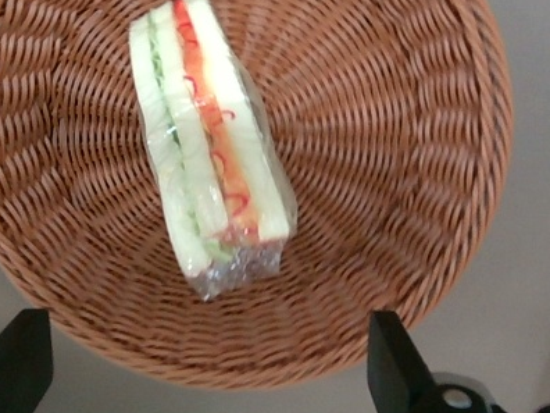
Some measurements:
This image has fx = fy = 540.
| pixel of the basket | x=388, y=54 |
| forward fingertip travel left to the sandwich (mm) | 77 |
